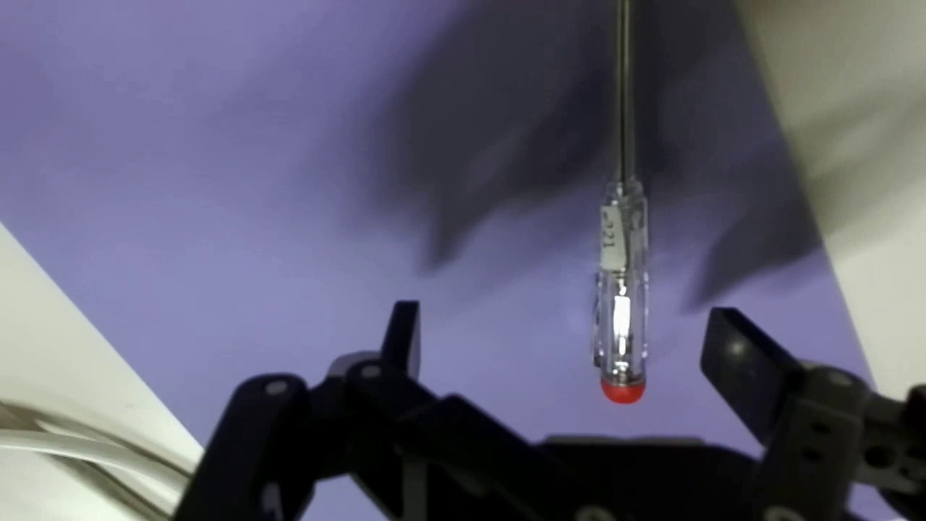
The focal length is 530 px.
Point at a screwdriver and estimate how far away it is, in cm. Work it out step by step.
Position in the image: (622, 289)
Edge pixels: (603, 201), (647, 202)
Size in the image = √((647 - 603)² + (202 - 201)²) = 44 px
Physical size ≈ 1.4 cm
Distance = focal length × physical size / size in the image = 530 × 1.4 / 44 = 16.9 cm
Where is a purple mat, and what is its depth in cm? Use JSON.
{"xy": [218, 181], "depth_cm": 18.7}
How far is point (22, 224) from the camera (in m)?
0.21
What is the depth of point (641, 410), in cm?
20.1
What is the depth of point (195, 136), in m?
0.18
